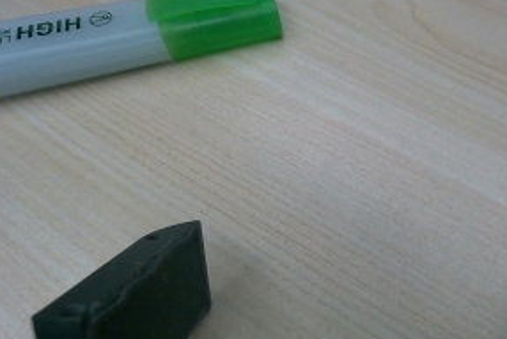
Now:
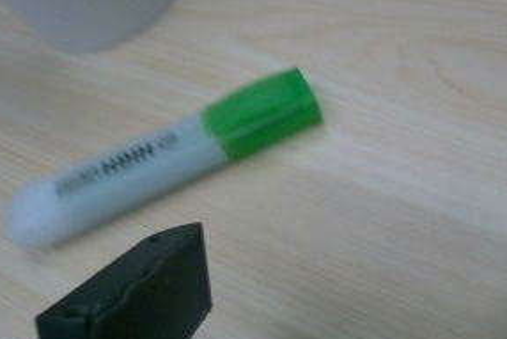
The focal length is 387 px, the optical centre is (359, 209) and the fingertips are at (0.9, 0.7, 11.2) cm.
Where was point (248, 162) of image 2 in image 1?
[191, 65]
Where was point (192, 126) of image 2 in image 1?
[131, 9]
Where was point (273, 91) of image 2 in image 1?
out of view
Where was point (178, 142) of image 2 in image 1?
[112, 22]
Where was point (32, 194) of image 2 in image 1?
out of view
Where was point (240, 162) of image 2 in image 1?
[182, 63]
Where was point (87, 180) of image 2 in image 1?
out of view
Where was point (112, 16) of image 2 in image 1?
out of view
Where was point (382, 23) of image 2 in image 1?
out of view
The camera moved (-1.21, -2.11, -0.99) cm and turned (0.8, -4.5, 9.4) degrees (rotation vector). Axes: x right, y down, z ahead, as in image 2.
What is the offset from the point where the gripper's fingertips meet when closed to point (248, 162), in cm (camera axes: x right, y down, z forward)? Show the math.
Match in image 1: (191, 65)
Lens distortion: small
Without the rotation = (191, 65) rotated by (-0.8, 4.5, -9.4) degrees = (207, 101)
Shift in y = 101 - 162 = -61 px
Pixels from centre = 101 - 209 = -108 px
Depth = (focal length · move down - pixels from centre · move ahead) / shift = (387 · (-2.11) - (-108) · (-0.99)) / (-61) = (-816.57 - 106.92) / (-61) = -923.49 / (-61) = 15.1 cm
Right of the camera = (x - centre x) · depth / focal length = (248 - 359) · 15.1 / 387 = -4.3 cm
Down from the camera = (y - centre y) · depth / focal length = (162 - 209) · 15.1 / 387 = -1.8 cm
Offset = (right, down, depth) - fingertips = (-4.3, -1.8, 15.1) - (0.9, 0.7, 11.2) = (-5.2, -2.5, 3.9) cm
Between the fingers? no
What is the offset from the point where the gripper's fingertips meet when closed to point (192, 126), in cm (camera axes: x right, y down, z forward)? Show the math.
Match in image 1: (131, 9)
Lens distortion: small
Without the rotation = (131, 9) rotated by (-0.8, 4.5, -9.4) degrees = (144, 60)
Shift in y = 60 - 126 = -66 px
Pixels from centre = 60 - 209 = -149 px
Depth = (focal length · move down - pixels from centre · move ahead) / shift = (387 · (-2.11) - (-149) · (-0.99)) / (-66) = (-816.57 - 147.51) / (-66) = -964.08 / (-66) = 14.6 cm
Right of the camera = (x - centre x) · depth / focal length = (192 - 359) · 14.6 / 387 = -6.3 cm
Down from the camera = (y - centre y) · depth / focal length = (126 - 209) · 14.6 / 387 = -3.1 cm
Offset = (right, down, depth) - fingertips = (-6.3, -3.1, 14.6) - (0.9, 0.7, 11.2) = (-7.2, -3.8, 3.4) cm
Between the fingers? no
